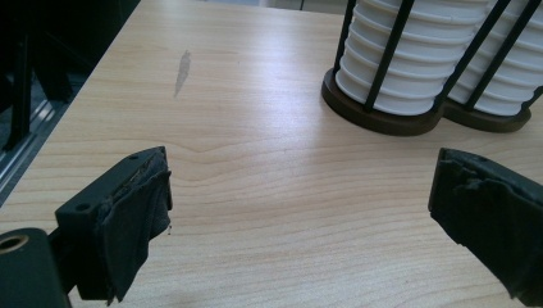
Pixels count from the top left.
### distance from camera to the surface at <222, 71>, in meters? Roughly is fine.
0.27 m from the camera.

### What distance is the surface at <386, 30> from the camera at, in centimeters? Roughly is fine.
18 cm, roughly.

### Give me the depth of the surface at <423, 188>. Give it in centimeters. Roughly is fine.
It's about 18 cm away.

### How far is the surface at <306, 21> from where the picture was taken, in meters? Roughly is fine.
Approximately 0.43 m.

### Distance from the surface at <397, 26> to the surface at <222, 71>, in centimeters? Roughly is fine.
Approximately 16 cm.

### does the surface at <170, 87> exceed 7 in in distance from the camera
Yep.

